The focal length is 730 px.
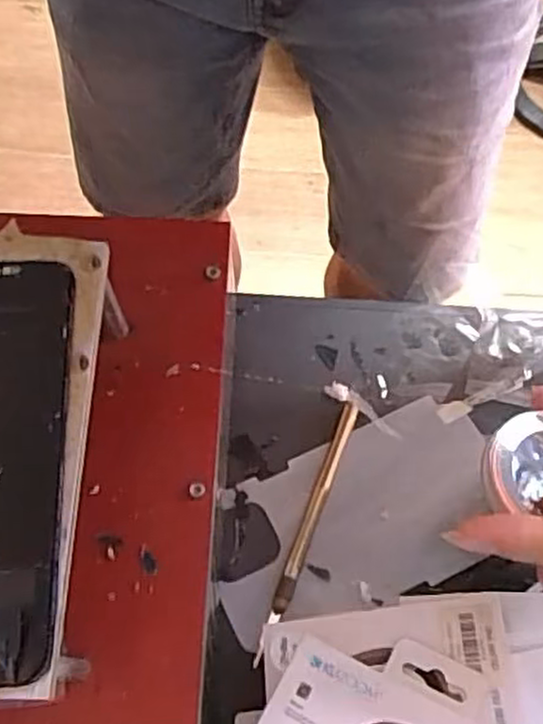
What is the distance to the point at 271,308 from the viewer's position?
1.383 ft

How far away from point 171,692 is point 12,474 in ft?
0.328

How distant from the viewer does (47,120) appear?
1.486 m

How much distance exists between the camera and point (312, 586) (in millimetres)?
353

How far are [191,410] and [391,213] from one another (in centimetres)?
41.0

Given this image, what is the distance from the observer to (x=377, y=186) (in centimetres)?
64.8

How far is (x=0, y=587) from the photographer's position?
0.707 feet

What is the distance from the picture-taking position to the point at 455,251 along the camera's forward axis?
699 mm

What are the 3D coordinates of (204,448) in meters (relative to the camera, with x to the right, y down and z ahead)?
(-0.027, 0.038, 0.297)

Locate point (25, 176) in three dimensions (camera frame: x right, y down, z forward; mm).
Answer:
(-470, -342, 1464)

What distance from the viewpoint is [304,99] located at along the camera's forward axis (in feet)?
4.876

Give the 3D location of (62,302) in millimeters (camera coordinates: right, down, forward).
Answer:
(-73, -19, 263)

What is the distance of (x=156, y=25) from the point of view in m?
0.589

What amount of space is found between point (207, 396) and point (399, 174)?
1.248 ft

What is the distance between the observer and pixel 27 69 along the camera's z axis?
1513mm
